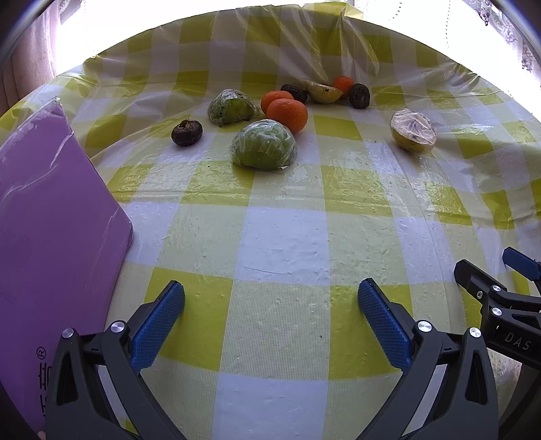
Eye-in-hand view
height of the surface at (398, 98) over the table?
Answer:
It's 0.031 m up.
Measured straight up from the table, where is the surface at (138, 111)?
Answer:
Its height is 0.031 m.
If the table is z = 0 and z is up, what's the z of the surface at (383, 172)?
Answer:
It's 0.000 m up.
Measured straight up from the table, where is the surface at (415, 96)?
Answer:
It's 0.045 m up.
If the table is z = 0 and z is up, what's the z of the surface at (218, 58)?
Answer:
Its height is 0.073 m.
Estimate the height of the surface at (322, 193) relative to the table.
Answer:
Its height is 0.000 m.
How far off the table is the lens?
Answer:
It's 0.116 m up.
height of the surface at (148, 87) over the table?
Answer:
Its height is 0.051 m.
